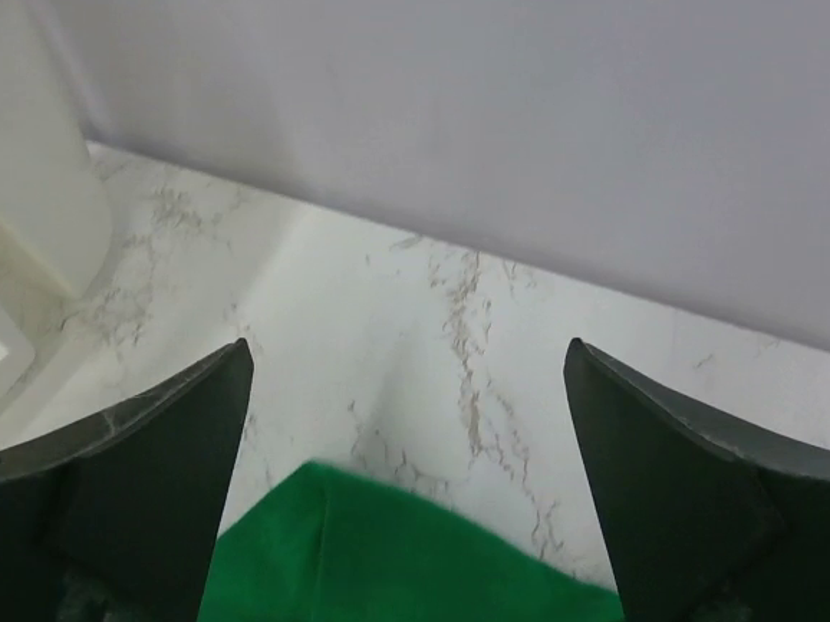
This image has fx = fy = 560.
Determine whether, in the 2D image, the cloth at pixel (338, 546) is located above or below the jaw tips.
below
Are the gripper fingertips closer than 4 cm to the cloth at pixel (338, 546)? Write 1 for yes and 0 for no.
0
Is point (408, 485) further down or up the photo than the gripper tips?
down
